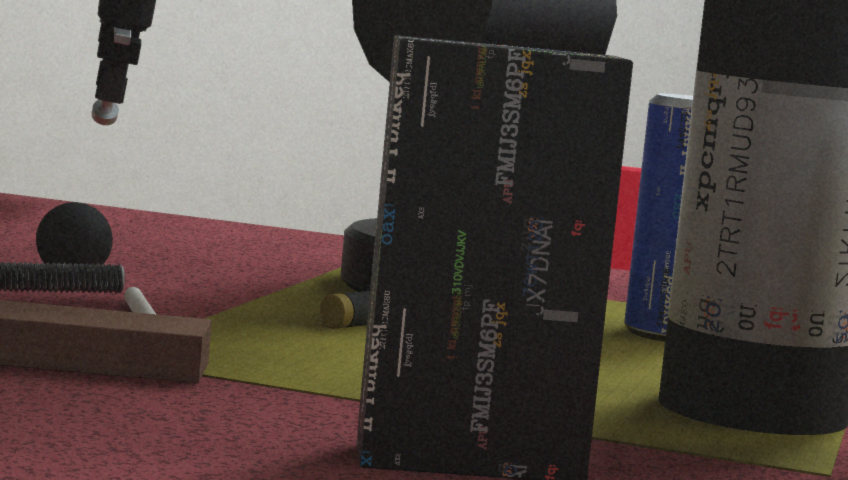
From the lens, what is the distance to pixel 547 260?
69.9cm

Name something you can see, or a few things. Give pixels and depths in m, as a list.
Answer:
- box (492, 259): 0.697 m

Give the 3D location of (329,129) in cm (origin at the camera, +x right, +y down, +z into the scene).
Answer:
(-23.3, -27.3, 459.0)

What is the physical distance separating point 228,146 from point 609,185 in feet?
12.478

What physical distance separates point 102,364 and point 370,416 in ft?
0.539

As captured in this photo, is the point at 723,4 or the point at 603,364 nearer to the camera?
the point at 723,4

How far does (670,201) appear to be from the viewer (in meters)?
1.012

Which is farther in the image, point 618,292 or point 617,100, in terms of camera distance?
point 618,292

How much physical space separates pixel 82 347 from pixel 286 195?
12.318 feet

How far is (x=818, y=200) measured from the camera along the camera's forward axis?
31.96 inches

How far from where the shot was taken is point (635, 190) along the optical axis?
3024mm

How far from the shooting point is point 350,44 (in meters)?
4.580

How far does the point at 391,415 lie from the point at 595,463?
95 millimetres

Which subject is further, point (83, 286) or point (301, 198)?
point (301, 198)

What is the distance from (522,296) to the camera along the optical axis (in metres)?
0.700

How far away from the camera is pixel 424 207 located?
0.692 metres

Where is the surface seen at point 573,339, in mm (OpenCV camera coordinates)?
(57, 38, 704)

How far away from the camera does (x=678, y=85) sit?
5.128m
